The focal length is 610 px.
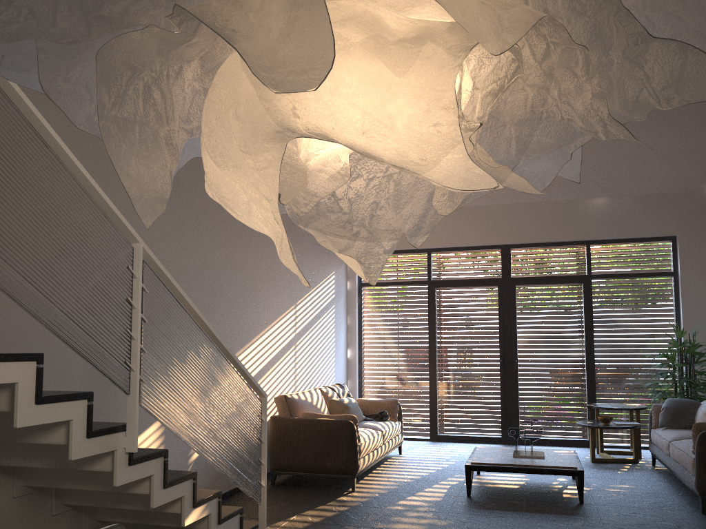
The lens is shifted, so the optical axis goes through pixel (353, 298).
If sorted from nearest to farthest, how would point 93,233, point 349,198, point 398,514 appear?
1. point 349,198
2. point 93,233
3. point 398,514

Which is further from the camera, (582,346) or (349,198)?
(582,346)

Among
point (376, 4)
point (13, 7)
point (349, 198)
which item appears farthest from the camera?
point (349, 198)

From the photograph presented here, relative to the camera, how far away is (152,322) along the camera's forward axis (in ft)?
9.95

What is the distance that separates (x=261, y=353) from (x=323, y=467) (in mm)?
1367

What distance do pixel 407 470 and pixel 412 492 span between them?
3.41 ft

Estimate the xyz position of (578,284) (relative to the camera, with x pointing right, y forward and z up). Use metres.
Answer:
(3.24, 8.77, 0.20)

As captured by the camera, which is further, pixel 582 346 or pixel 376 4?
pixel 582 346

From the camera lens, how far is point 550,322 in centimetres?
884

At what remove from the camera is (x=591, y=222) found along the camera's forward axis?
862 centimetres

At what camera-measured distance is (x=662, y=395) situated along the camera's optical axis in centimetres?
740

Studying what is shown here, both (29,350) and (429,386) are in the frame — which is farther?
(429,386)

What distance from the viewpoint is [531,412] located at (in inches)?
347

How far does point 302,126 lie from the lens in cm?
72

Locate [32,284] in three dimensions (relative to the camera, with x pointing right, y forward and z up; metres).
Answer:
(-1.21, 2.31, 0.05)

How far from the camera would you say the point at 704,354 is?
24.8 ft

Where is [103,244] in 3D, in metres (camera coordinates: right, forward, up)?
(-1.11, 2.70, 0.24)

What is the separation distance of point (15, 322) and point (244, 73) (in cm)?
324

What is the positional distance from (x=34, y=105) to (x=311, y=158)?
3.33 meters

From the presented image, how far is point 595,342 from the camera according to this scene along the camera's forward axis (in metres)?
8.64

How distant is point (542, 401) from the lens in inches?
346

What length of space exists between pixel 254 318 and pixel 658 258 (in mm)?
5754

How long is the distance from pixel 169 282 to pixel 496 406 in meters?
6.74
